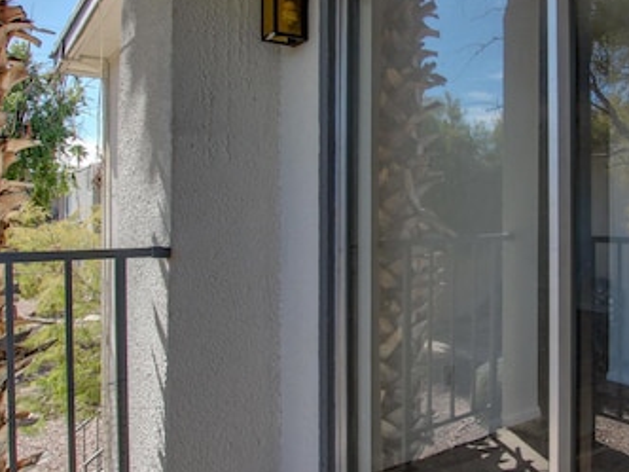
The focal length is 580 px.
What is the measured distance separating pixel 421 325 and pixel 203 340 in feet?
2.95

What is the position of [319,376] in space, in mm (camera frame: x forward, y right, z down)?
(2291, 33, 533)

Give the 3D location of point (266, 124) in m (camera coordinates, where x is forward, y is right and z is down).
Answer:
(2.52, -0.19, -0.47)

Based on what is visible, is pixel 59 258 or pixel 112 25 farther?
pixel 112 25

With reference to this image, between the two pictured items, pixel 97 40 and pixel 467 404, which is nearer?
pixel 467 404

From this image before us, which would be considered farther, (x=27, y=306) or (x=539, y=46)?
(x=27, y=306)

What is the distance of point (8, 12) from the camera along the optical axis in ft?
8.30

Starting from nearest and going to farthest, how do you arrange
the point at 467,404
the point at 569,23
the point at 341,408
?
1. the point at 569,23
2. the point at 467,404
3. the point at 341,408

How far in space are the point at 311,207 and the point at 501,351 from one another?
0.97m

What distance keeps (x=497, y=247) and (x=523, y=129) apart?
0.36 meters

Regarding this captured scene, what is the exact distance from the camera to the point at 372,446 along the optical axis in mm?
2165

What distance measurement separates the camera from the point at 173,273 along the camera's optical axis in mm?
2354

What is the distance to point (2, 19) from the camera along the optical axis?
98.9 inches

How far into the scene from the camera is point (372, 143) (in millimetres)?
2123

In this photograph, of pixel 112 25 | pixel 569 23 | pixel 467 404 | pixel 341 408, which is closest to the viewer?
pixel 569 23

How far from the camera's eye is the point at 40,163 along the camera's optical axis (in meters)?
8.05

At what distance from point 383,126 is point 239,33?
79 centimetres

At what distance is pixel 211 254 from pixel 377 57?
3.29 ft

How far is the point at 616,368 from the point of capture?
1.58m

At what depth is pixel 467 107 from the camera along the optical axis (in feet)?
5.78

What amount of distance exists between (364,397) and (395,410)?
0.44ft

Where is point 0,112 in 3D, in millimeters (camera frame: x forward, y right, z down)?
(2539, -1194, -489)

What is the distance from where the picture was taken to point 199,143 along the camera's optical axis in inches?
93.7
